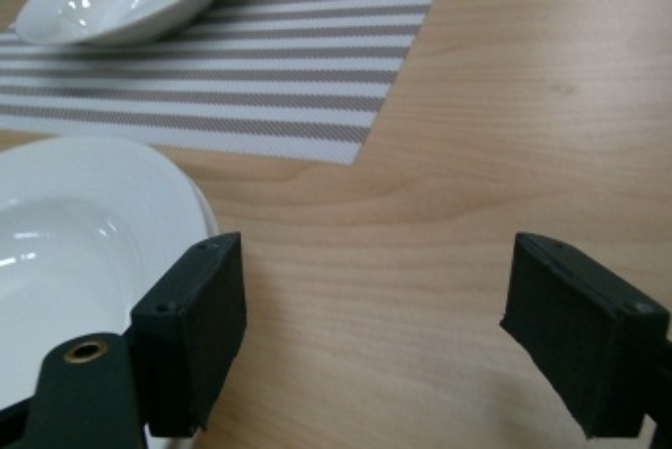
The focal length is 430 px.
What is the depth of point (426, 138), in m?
0.20
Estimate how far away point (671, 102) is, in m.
0.18
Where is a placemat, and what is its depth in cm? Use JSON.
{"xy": [265, 83], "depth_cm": 25.9}
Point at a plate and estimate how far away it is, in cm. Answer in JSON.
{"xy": [55, 22], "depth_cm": 33.5}
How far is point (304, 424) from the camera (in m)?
0.14
